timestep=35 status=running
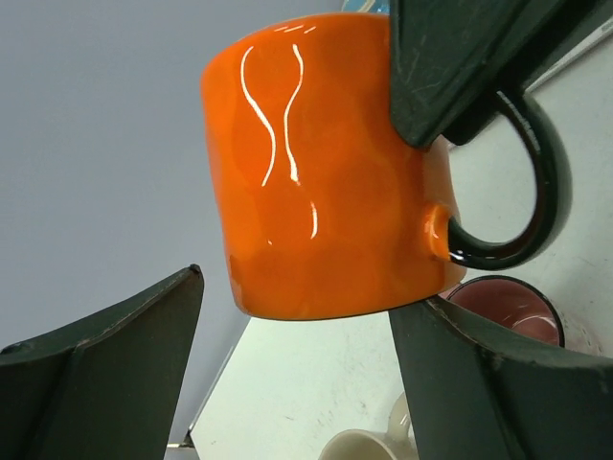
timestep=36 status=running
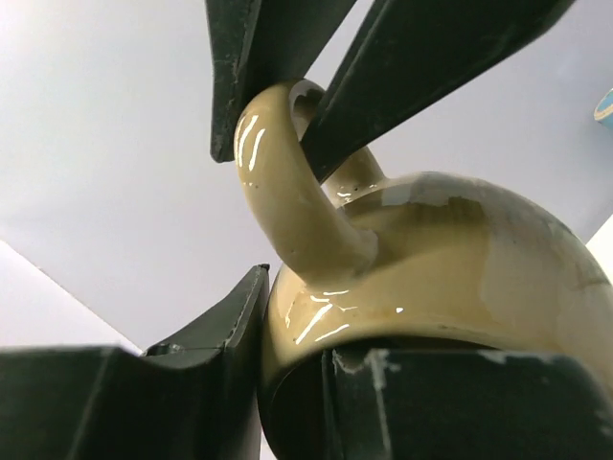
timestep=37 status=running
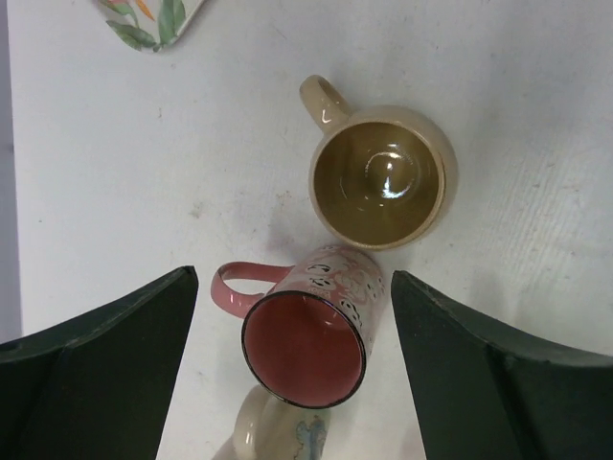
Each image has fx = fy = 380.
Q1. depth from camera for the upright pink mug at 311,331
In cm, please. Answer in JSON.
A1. {"result_cm": 33.7}

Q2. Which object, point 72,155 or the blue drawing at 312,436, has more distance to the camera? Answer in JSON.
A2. {"result": "point 72,155"}

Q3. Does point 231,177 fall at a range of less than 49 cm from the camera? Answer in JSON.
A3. {"result": true}

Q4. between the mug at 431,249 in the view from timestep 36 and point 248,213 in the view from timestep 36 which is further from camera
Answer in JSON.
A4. {"result": "point 248,213 in the view from timestep 36"}

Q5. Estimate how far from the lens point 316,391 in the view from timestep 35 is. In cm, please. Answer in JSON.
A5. {"result_cm": 50.7}

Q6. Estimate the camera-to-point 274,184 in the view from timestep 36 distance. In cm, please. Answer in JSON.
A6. {"result_cm": 7.6}

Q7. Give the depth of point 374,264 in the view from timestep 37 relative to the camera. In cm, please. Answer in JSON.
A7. {"result_cm": 32.9}

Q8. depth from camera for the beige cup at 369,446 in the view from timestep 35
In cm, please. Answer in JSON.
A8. {"result_cm": 29.7}

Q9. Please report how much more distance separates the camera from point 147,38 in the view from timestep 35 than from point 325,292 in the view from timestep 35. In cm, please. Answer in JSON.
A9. {"result_cm": 35.5}

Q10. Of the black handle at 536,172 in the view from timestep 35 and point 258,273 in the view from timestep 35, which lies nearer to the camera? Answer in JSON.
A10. {"result": "black handle at 536,172 in the view from timestep 35"}

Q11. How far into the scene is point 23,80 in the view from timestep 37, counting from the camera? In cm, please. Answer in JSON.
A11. {"result_cm": 41.2}

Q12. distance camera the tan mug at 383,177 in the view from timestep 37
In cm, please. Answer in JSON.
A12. {"result_cm": 30.8}

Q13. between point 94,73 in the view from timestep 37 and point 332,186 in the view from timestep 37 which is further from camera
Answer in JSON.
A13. {"result": "point 94,73 in the view from timestep 37"}

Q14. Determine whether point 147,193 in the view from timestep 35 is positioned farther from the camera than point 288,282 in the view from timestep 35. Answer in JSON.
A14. {"result": true}

